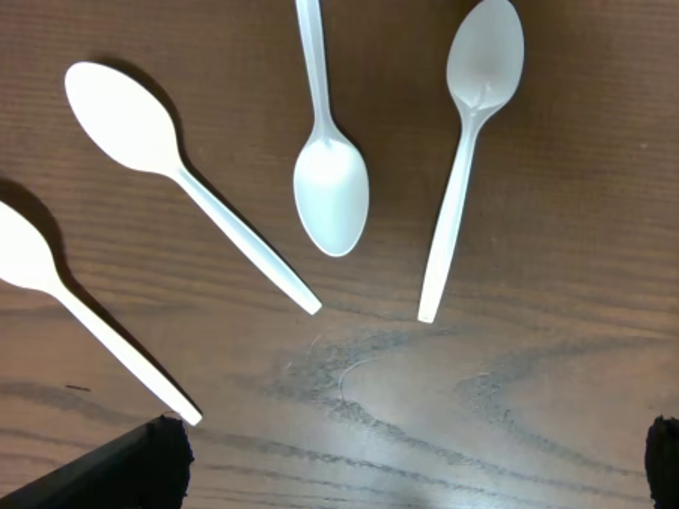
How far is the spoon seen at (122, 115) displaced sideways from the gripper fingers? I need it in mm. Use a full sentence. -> The horizontal offset in the image from the tool tip to the spoon seen at (122, 115) is 146 mm left.
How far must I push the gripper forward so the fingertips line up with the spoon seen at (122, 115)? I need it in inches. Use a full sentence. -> The forward distance from the fingertips along the tool axis to the spoon seen at (122, 115) is 7.2 in.
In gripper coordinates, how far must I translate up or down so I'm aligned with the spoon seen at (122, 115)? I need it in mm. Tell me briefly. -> Shift 35 mm up.
